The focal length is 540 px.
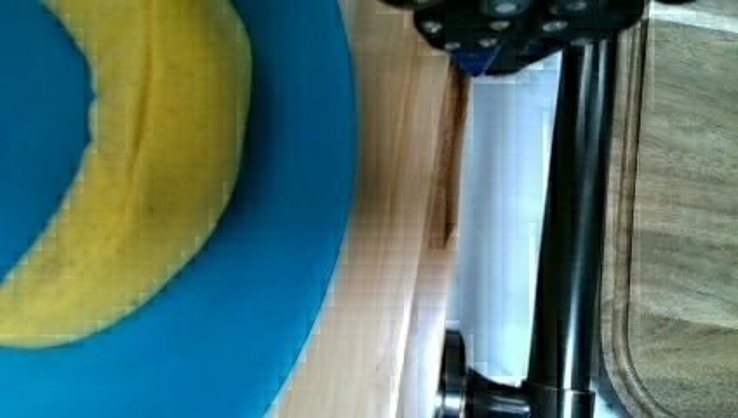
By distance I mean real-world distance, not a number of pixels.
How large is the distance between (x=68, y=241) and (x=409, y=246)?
0.281ft

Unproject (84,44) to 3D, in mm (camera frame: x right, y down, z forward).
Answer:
(-69, -37, 127)

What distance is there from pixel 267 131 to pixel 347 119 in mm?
24

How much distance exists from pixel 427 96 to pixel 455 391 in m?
0.087

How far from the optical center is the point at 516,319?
0.847 ft

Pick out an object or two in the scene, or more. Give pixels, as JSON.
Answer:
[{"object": "black bar handle", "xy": [570, 235]}]

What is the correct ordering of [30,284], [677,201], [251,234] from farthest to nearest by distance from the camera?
[677,201] > [251,234] > [30,284]

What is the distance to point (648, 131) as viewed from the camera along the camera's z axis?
0.885 feet

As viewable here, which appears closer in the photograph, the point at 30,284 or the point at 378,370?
the point at 30,284

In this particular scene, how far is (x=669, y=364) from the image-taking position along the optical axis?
25.0 centimetres

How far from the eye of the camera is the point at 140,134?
11.7cm

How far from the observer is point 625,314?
0.255m

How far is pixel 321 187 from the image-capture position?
5.48 inches

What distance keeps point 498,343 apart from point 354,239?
133 millimetres

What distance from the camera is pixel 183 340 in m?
0.141

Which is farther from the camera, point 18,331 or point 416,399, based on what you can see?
point 416,399

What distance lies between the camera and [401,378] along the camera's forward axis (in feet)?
0.488

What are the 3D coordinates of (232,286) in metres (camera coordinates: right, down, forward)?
(-0.038, 0.022, 0.142)
